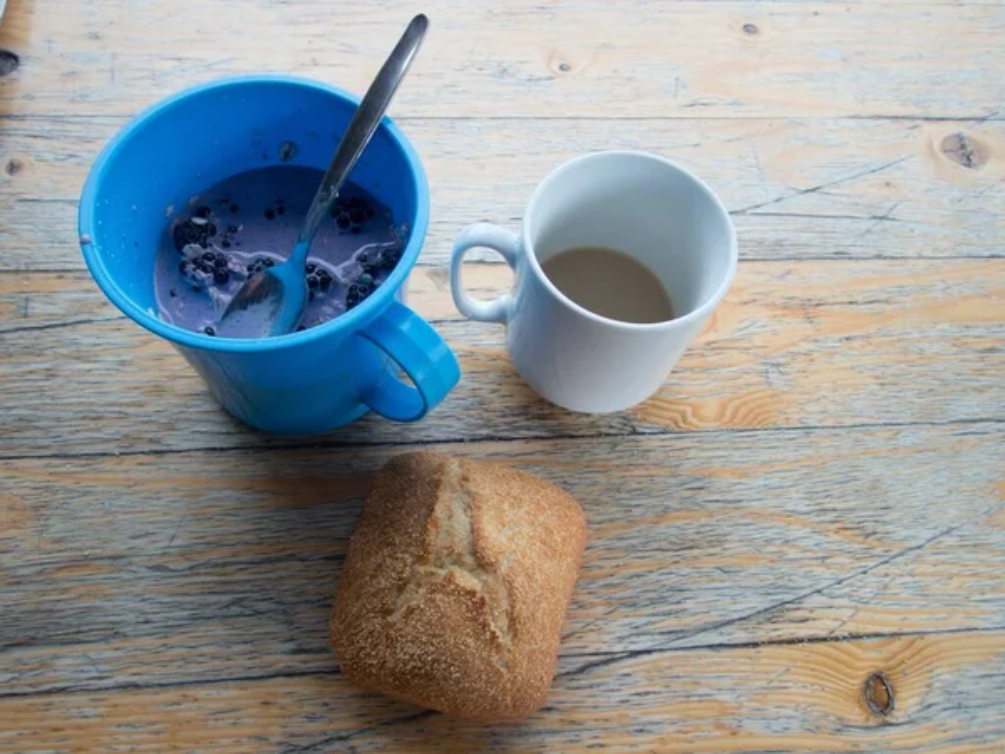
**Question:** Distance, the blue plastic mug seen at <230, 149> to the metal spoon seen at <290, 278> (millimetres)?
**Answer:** 65 millimetres

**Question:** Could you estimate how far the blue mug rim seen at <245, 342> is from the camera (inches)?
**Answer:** 19.0 inches

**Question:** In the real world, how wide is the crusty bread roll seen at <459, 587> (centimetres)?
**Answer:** 9.6 centimetres

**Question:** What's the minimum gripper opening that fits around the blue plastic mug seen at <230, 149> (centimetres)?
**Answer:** 12.1 centimetres

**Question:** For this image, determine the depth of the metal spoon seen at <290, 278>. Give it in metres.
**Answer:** 0.534 metres

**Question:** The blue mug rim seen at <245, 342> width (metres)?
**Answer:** 0.124 metres

